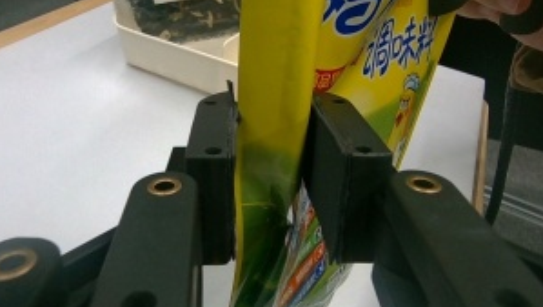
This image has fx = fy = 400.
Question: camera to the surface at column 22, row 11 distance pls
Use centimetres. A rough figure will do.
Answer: 192 cm.

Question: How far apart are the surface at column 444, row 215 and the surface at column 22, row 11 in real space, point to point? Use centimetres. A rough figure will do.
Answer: Estimated: 238 cm.

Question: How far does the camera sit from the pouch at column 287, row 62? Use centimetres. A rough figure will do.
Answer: Roughly 9 cm from the viewpoint.

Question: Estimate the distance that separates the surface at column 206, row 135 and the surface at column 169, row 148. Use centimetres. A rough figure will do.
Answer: Somewhere around 26 cm.

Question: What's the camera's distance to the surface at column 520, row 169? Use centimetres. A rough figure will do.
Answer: About 135 cm.

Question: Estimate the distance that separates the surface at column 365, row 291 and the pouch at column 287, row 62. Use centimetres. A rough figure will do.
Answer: I'd say 21 cm.

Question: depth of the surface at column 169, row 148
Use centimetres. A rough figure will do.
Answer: Its depth is about 34 cm.

